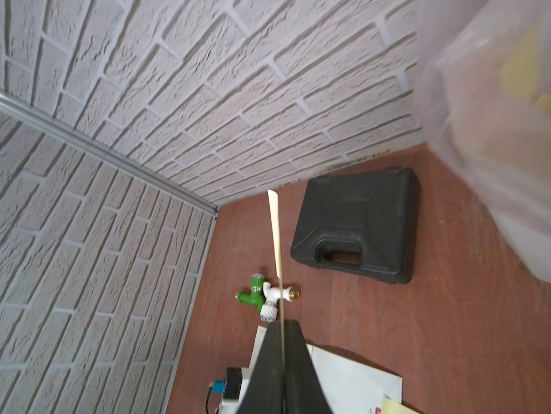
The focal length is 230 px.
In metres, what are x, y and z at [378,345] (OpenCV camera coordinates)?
(0.177, 0.221, 0.390)

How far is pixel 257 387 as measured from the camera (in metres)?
0.062

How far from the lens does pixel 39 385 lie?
590 millimetres

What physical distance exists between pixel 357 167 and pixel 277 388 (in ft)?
1.862

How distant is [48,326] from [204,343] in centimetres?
38.6

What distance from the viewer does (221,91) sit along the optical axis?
0.499 metres

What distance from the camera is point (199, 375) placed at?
2.249 feet

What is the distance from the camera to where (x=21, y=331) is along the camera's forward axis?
582 millimetres

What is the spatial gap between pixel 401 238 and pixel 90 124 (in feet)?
2.736

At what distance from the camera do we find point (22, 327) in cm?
58.4

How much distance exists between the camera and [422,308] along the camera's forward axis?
0.366 metres

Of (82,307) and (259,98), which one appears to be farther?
(82,307)

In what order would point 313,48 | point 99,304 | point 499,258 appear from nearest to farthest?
point 499,258 < point 313,48 < point 99,304

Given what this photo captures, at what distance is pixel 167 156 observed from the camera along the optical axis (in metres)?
0.752

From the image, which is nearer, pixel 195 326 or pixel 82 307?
pixel 82 307

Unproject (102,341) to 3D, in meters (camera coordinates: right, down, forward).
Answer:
(-0.485, 0.352, 0.683)

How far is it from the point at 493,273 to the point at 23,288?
0.970m
